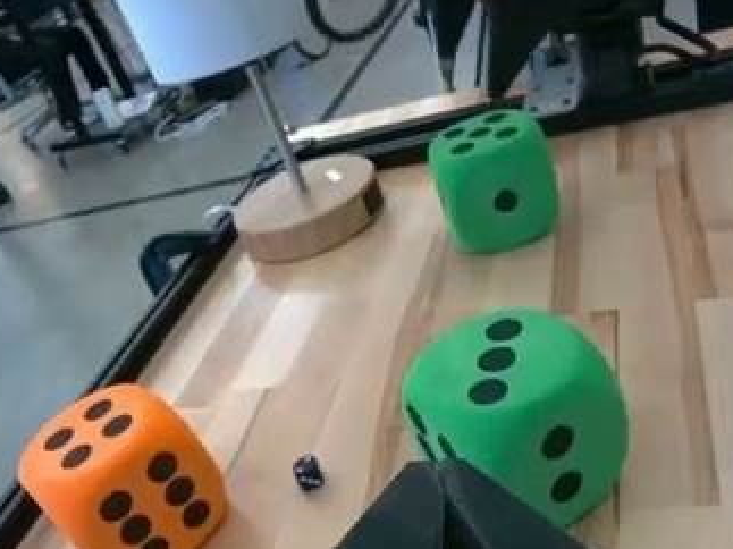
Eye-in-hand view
### Find the left/right offset of the orange-red die at (121, 477) relative to the tips of the gripper.
left by 13.5 cm

### how far forward along the gripper's axis is the orange-red die at (121, 477) relative to the finger tips
22.4 cm

### distance left right from fingers to the bright green die at (514, 404)?
right by 4.7 cm

